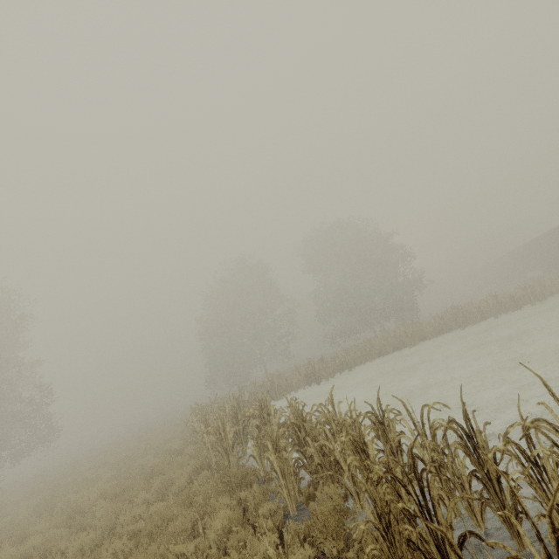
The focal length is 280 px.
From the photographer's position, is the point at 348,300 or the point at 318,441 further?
the point at 348,300

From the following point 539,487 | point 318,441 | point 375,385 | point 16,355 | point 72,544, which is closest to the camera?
point 539,487

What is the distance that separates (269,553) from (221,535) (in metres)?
1.32

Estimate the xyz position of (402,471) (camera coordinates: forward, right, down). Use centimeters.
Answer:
(474, 208, 325)

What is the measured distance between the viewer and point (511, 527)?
10.6 feet

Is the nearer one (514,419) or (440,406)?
(514,419)

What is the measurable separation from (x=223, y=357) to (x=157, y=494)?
28.6m

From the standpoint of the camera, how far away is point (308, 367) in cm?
2308

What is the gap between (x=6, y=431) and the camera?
2106cm

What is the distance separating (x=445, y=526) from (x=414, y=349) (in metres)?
21.7

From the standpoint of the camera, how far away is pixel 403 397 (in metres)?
11.3

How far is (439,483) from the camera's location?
4.10 meters

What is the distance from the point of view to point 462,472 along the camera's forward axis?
12.5ft

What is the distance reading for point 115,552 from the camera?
6.06 m

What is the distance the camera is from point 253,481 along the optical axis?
7059 millimetres

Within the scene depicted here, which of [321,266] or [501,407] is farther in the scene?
[321,266]

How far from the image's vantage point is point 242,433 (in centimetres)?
1055

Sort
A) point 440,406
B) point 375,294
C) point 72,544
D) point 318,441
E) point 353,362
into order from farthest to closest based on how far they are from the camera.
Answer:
point 375,294 → point 353,362 → point 440,406 → point 72,544 → point 318,441

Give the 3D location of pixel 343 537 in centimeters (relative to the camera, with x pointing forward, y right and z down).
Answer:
(404, 93, 373)

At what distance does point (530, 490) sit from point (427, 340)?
2118 cm
